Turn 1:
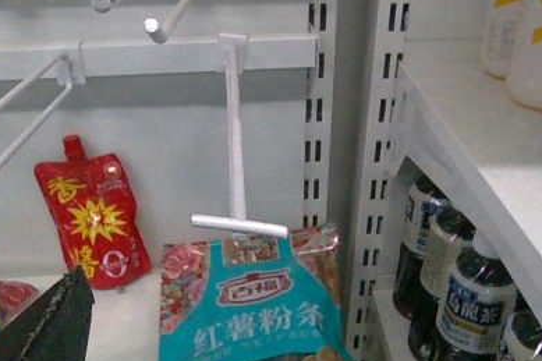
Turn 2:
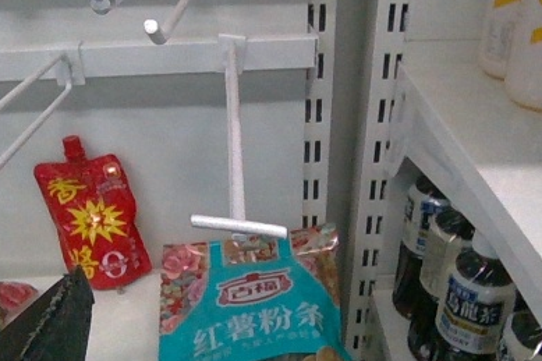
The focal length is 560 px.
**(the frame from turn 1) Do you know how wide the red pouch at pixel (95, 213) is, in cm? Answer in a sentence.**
I'd say 9.0 cm.

